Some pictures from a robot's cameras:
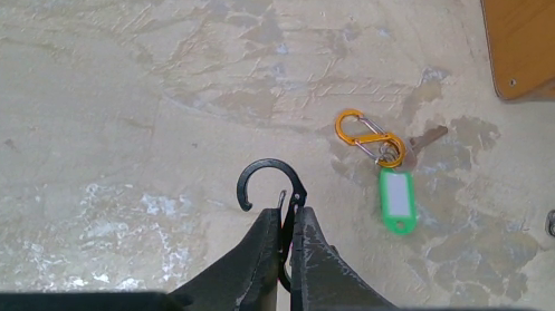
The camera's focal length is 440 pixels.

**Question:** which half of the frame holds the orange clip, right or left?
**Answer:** Right

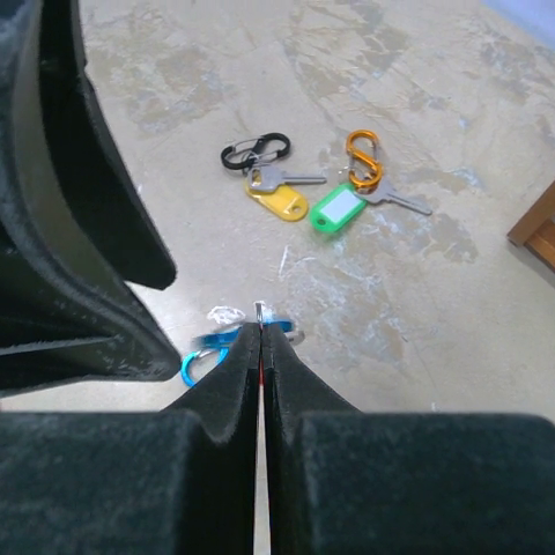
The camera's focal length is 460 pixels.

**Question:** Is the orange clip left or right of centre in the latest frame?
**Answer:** Right

